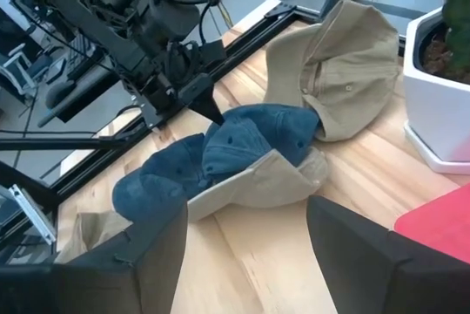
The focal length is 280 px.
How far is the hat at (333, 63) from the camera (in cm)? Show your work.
Actual size ≈ 17.5 cm
Opposite edges: (289, 33), (388, 102)
Apparent size = √((388 - 289)² + (102 - 33)²) = 121 px
Distance = focal length · actual size / apparent size = 280 · 17.5 / 121 = 40.5 cm
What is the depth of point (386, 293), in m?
0.063
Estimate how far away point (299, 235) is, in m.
0.359
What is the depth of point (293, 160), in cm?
35.9
